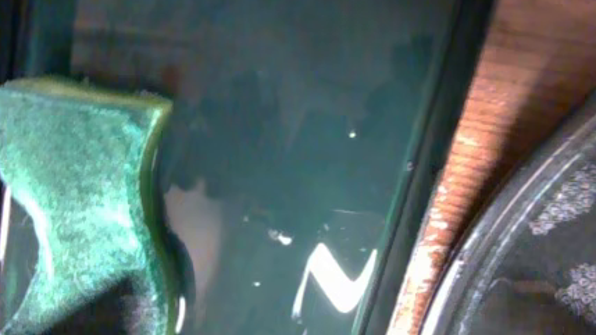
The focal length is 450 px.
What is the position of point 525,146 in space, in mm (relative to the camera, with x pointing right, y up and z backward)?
(79, 7, -153)

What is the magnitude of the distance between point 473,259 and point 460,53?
70mm

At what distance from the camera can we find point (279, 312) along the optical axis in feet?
0.635

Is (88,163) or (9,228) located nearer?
(88,163)

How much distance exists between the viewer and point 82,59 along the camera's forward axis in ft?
0.631

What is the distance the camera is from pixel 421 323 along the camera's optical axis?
0.521 feet

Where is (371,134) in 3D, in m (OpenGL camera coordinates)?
(0.027, 0.012, -0.166)

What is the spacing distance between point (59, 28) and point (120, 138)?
6.4 cm

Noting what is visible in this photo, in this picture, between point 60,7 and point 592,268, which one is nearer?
point 592,268

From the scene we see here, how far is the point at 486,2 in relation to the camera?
146 mm

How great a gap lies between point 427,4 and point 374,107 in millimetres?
40

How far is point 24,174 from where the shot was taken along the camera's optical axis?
17.2 centimetres

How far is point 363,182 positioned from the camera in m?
0.171

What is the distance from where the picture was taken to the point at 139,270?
0.183 m

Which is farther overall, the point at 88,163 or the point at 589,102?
the point at 88,163

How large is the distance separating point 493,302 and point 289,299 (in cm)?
11.9

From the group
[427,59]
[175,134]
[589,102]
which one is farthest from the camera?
[175,134]

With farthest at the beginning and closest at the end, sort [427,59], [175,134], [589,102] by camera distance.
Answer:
[175,134] → [427,59] → [589,102]

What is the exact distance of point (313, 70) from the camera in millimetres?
167

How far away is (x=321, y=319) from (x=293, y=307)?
0.012 m

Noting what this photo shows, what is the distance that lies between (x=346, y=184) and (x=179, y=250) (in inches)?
3.16

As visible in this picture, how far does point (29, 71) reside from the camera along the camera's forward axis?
18.9 cm

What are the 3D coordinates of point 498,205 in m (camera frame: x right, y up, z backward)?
(0.064, -0.012, -0.142)
